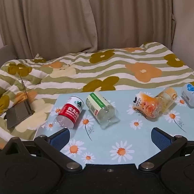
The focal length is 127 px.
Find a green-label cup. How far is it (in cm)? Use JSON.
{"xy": [100, 107], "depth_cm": 35.9}
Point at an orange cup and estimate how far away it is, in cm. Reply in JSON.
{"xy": [147, 107], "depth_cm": 36.3}
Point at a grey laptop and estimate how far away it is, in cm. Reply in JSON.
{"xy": [19, 112], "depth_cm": 71.7}
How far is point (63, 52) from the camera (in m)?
1.410
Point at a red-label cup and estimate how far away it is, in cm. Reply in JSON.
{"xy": [69, 112], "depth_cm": 36.1}
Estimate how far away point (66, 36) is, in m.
1.277
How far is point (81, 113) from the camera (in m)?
0.432
